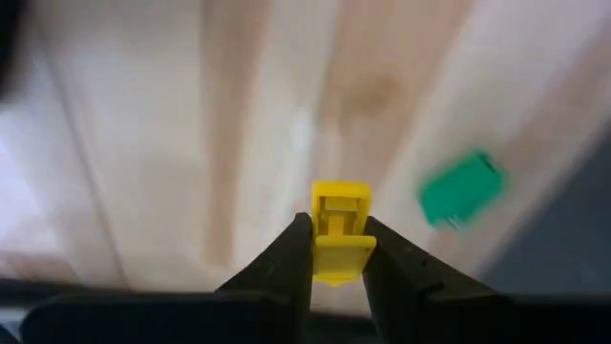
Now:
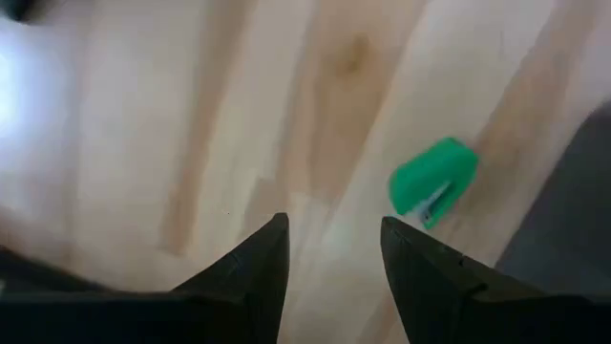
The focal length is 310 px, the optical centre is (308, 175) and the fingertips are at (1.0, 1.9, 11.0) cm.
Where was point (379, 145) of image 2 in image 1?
[409, 163]
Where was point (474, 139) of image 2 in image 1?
[501, 147]
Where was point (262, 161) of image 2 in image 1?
[292, 187]
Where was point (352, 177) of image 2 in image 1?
[383, 191]
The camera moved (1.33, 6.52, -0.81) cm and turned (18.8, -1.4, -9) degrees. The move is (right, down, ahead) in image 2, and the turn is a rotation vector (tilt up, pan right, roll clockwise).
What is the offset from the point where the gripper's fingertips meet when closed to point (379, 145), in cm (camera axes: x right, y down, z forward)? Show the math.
Match in image 1: (409, 163)
Lens distortion: small
Without the rotation = (409, 163) rotated by (-18.8, 1.4, 9) degrees = (415, 285)
Parallax in y = 285 - 145 = 140 px
Pixels from centre = 285 - 175 = 110 px
Depth = (focal length × move down - pixels from centre × move ahead) / parallax = (310 × 6.52 - 110 × (-0.81)) / 140 = (2021.2 - (-89.1)) / 140 = 2110.3 / 140 = 15.1 cm
Right of the camera = (x - centre x) × depth / focal length = (379 - 308) × 15.1 / 310 = 3.5 cm
Down from the camera = (y - centre y) × depth / focal length = (145 - 175) × 15.1 / 310 = -1.5 cm
Offset = (right, down, depth) - fingertips = (3.5, -1.5, 15.1) - (1.0, 1.9, 11.0) = (2.5, -3.4, 4.1) cm
Would the fingertips close on that exact spot? no
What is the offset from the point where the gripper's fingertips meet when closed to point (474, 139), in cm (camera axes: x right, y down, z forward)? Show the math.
Match in image 1: (501, 147)
Lens distortion: small
Without the rotation = (501, 147) rotated by (-18.8, 1.4, 9) degrees = (514, 284)
Parallax in y = 284 - 139 = 145 px
Pixels from centre = 284 - 175 = 109 px
Depth = (focal length × move down - pixels from centre × move ahead) / parallax = (310 × 6.52 - 109 × (-0.81)) / 145 = (2021.2 - (-88.29)) / 145 = 2109.49 / 145 = 14.5 cm
Right of the camera = (x - centre x) × depth / focal length = (474 - 308) × 14.5 / 310 = 7.8 cm
Down from the camera = (y - centre y) × depth / focal length = (139 - 175) × 14.5 / 310 = -1.7 cm
Offset = (right, down, depth) - fingertips = (7.8, -1.7, 14.5) - (1.0, 1.9, 11.0) = (6.8, -3.6, 3.5) cm
Would the fingertips close on that exact spot? no
